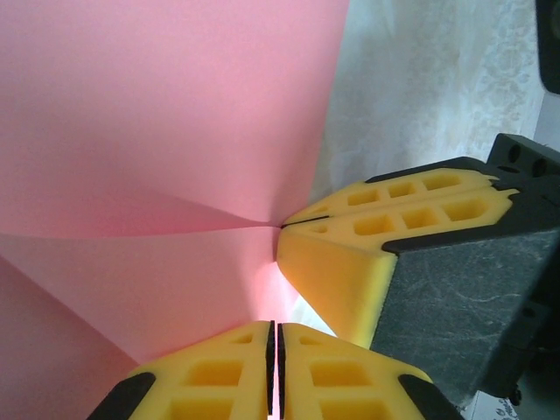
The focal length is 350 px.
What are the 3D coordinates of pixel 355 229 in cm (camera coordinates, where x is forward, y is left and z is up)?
(10.1, -2.4, -0.5)

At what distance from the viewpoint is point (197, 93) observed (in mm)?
82

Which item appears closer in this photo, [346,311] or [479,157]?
[346,311]

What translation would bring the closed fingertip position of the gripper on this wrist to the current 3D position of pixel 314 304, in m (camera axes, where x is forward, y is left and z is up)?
(0.011, -0.011, 0.007)

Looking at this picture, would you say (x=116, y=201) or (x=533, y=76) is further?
(x=533, y=76)

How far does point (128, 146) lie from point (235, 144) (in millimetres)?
30

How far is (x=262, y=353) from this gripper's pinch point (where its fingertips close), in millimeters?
23

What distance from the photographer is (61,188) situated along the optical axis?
6.5cm

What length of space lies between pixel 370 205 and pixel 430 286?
3.2 centimetres

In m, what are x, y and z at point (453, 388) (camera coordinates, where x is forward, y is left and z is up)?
(0.097, -0.051, -0.050)

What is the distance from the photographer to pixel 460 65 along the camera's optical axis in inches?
8.13

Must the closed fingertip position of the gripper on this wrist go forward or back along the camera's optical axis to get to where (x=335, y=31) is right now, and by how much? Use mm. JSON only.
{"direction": "forward", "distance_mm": 20}

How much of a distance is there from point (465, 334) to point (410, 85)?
4.74 inches

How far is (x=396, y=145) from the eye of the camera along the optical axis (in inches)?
6.56

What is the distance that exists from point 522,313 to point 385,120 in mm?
94

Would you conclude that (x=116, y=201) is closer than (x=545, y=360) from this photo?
Yes

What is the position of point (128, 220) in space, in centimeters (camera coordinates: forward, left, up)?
(7.6, 3.2, -0.2)

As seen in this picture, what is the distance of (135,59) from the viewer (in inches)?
2.75

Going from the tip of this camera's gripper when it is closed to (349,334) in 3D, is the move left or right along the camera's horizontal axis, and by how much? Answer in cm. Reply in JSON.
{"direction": "right", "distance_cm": 2.0}

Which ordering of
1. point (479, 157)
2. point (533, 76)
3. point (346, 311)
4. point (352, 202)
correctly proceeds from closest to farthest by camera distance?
point (346, 311), point (352, 202), point (479, 157), point (533, 76)

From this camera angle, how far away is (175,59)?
76 mm

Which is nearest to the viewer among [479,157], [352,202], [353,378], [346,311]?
[353,378]

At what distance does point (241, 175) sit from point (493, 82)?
264mm

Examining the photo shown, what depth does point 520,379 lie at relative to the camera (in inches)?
4.09

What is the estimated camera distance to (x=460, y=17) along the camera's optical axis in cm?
19.0

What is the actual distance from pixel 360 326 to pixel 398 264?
22 millimetres

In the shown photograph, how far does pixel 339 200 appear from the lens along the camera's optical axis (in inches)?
4.57
